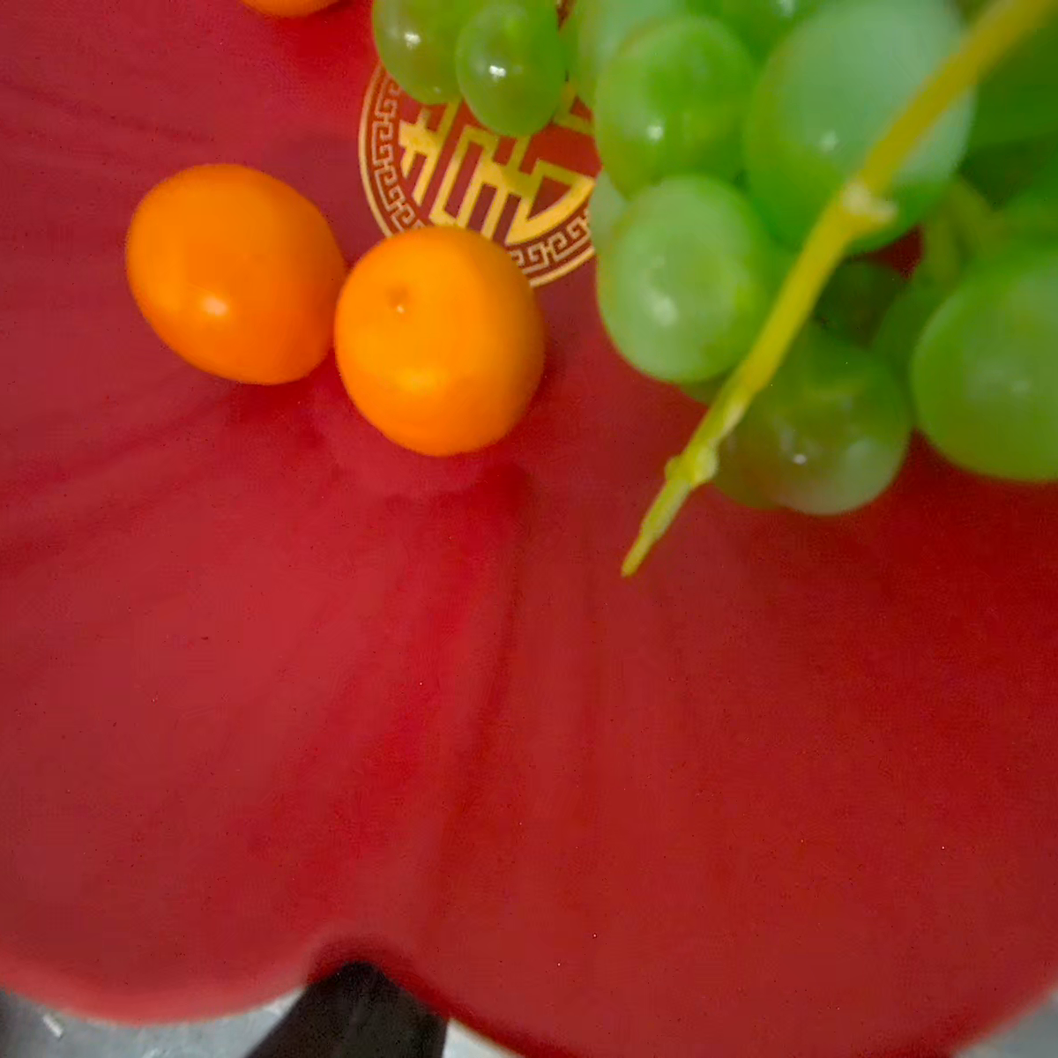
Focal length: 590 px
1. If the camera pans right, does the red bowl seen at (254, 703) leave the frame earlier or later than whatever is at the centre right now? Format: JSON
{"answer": "earlier"}
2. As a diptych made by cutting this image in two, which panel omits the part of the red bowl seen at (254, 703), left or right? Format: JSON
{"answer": "right"}
